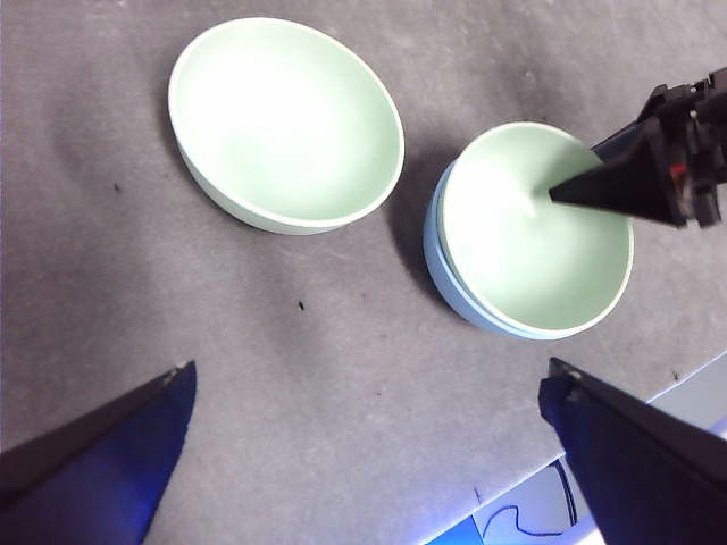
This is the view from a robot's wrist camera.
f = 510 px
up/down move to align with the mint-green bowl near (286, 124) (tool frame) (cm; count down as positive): -4.3
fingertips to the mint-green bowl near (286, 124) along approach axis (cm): 26.0
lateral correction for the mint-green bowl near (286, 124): left
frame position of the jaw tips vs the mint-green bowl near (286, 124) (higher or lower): lower
